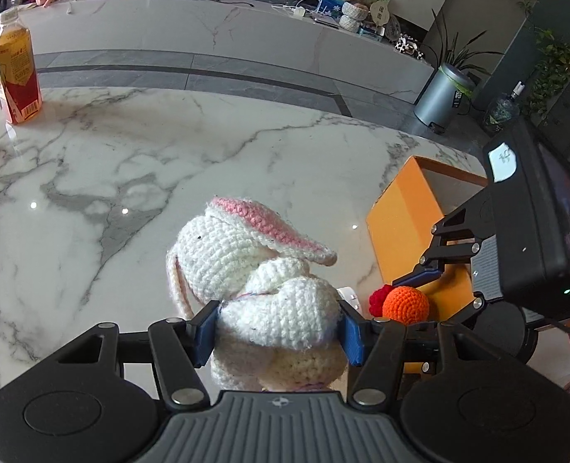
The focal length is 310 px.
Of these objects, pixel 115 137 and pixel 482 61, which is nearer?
pixel 115 137

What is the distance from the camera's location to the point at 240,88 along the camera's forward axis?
129.2cm

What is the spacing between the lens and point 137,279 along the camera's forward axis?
0.870 feet

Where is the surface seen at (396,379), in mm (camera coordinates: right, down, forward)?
(27, 36, 65)

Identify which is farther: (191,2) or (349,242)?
(191,2)

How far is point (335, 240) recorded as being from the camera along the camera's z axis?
36.4 cm

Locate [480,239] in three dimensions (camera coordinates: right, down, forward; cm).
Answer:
(13.4, 0.5, 18.2)

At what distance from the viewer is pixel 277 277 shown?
0.12 meters

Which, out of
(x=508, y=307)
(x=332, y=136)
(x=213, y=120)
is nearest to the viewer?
(x=508, y=307)

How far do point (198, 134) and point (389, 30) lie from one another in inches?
68.92

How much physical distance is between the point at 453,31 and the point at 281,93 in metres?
1.38

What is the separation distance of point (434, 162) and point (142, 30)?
62.02 inches

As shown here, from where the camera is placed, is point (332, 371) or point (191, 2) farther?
point (191, 2)

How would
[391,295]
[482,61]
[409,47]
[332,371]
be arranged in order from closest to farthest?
[332,371], [391,295], [409,47], [482,61]

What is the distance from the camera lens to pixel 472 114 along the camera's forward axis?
218.5 centimetres

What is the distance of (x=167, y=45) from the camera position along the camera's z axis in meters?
1.32

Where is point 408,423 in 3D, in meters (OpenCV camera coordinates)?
(0.025, 0.038, 0.049)

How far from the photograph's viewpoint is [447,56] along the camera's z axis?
1560mm

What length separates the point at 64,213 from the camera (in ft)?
0.90

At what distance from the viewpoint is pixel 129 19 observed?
114.0 cm

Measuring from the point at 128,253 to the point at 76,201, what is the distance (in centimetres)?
9.8

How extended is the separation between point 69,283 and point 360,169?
1.375ft

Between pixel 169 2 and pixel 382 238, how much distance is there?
1520 mm
